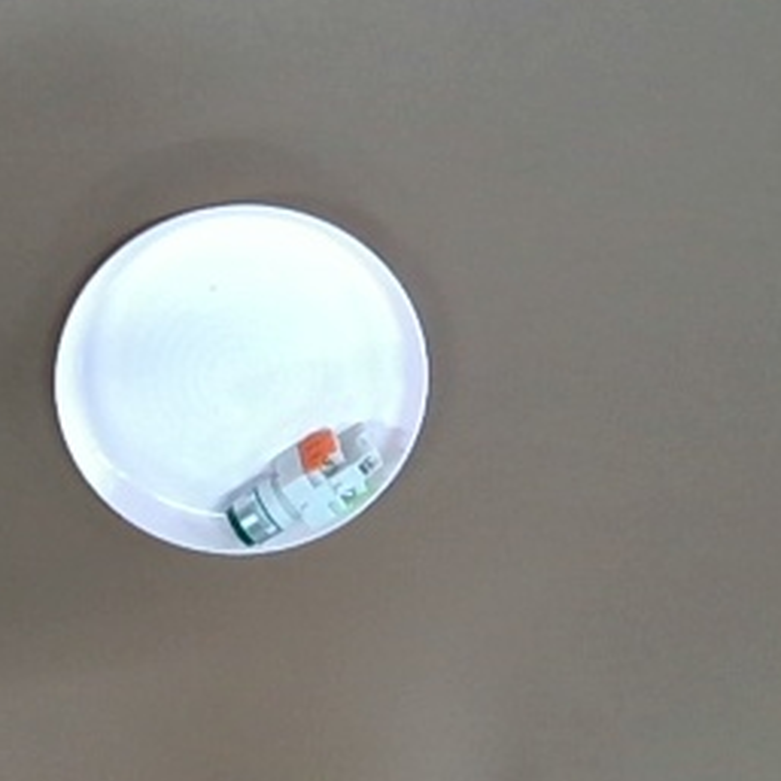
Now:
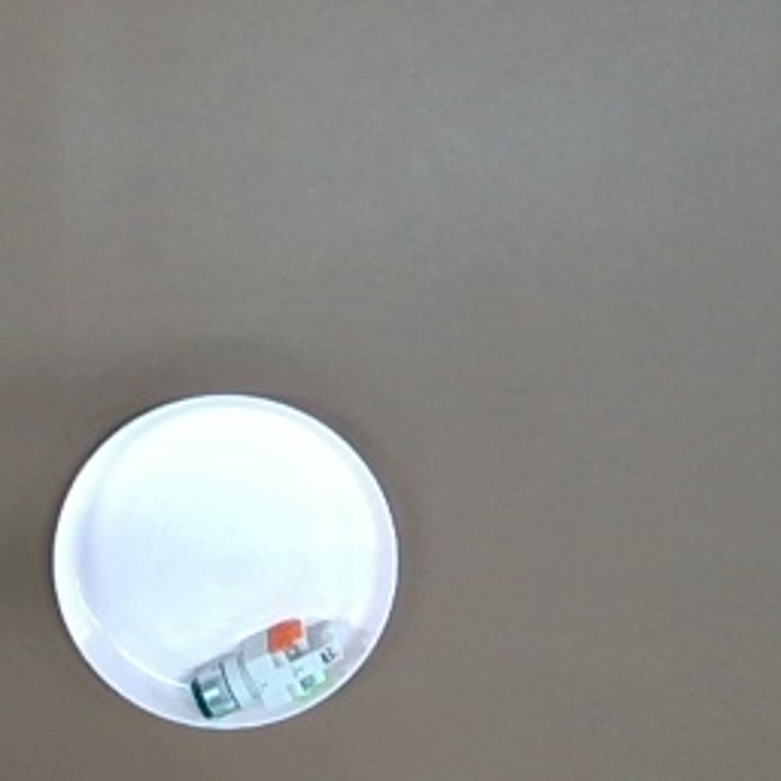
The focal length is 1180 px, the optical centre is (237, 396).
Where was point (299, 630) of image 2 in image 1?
[331, 442]
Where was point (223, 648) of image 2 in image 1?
[253, 471]
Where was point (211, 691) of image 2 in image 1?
[248, 518]
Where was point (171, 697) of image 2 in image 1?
[207, 529]
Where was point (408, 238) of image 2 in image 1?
out of view
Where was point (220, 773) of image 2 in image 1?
[270, 595]
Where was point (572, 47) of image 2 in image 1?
out of view
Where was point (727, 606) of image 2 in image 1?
out of view
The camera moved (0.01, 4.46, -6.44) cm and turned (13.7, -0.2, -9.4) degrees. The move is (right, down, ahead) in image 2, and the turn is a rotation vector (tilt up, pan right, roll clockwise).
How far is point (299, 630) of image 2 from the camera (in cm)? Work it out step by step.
Same point in image 1: (331, 442)
Lens distortion: small
Without the rotation = (331, 442) rotated by (-13.7, 0.2, 9.4) degrees = (306, 748)
Shift in y = 748 - 630 = 118 px
Pixels from centre = 748 - 396 = 352 px
Depth = (focal length * move down - pixels from centre * move ahead) / shift = (1180 * 4.46 - 352 * (-6.44)) / 118 = (5262.8 - (-2266.88)) / 118 = 7529.68 / 118 = 63.8 cm
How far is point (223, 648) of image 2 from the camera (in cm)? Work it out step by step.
Same point in image 1: (253, 471)
Lens distortion: small
Without the rotation = (253, 471) rotated by (-13.7, 0.2, 9.4) degrees = (221, 765)
Shift in y = 765 - 648 = 117 px
Pixels from centre = 765 - 396 = 369 px
Depth = (focal length * move down - pixels from centre * move ahead) / shift = (1180 * 4.46 - 369 * (-6.44)) / 117 = (5262.8 - (-2376.36)) / 117 = 7639.16 / 117 = 65.3 cm
